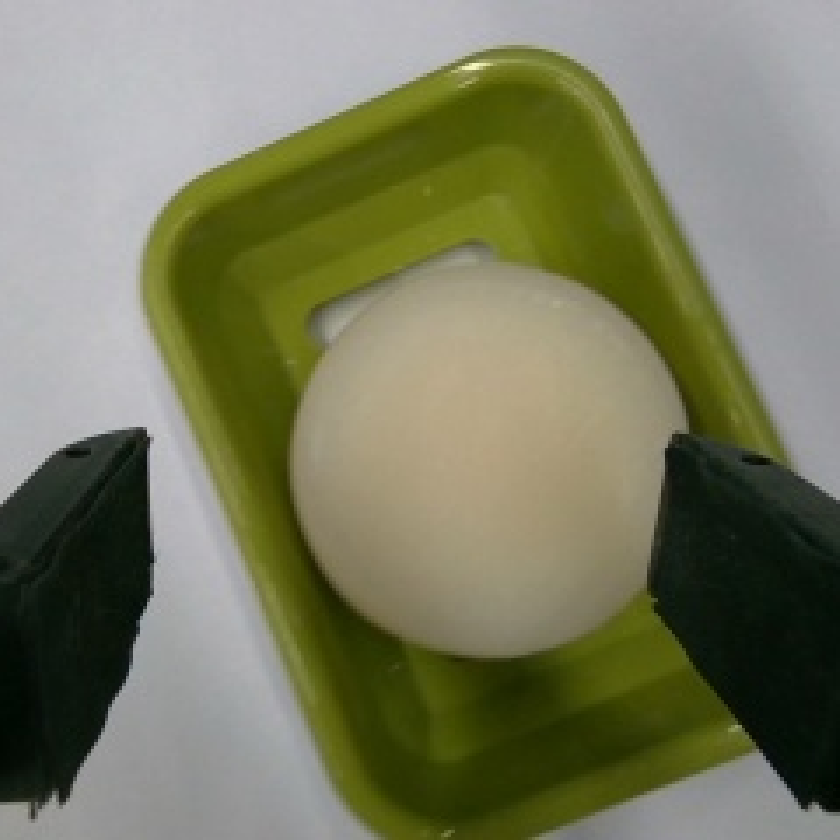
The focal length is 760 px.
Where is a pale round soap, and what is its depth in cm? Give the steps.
Pixel: (481, 460)
Endpoints: (431, 650), (531, 268)
Span in the image = √((531 - 431)² + (650 - 268)²) = 395 px
Real span ≈ 6.7 cm
Distance from the camera = focal length × real span / span in the image = 760 × 6.7 / 395 = 12.9 cm
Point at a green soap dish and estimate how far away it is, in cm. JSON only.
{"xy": [218, 264], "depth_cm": 15.1}
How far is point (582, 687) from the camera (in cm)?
14.7
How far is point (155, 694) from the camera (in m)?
0.170
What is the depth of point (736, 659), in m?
0.079
